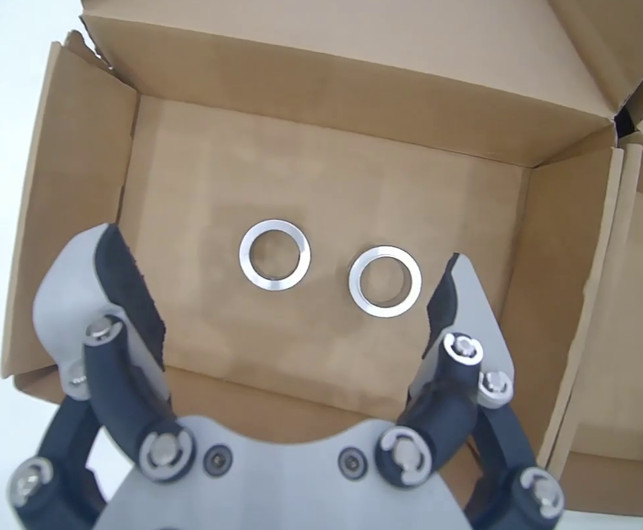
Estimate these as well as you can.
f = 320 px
larger camera distance the surface at (204, 426) or the surface at (451, 350) ... the surface at (451, 350)
estimated depth of the surface at (575, 379) ... 0.18 m
more distant of the surface at (416, 74) / the surface at (398, 170) ... the surface at (398, 170)
